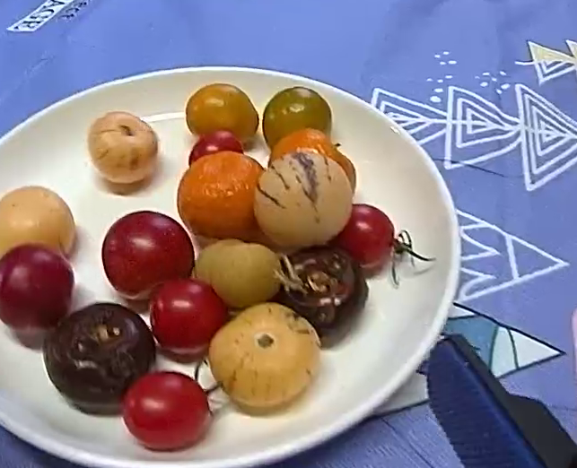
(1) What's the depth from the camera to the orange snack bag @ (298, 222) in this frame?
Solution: Can't see any orange snack bag.
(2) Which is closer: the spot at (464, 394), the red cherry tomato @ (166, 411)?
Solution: The spot at (464, 394).
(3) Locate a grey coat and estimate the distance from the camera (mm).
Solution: Not in the image.
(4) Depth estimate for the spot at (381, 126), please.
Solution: 300 mm.
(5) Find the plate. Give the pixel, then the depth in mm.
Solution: (48, 137), 305 mm
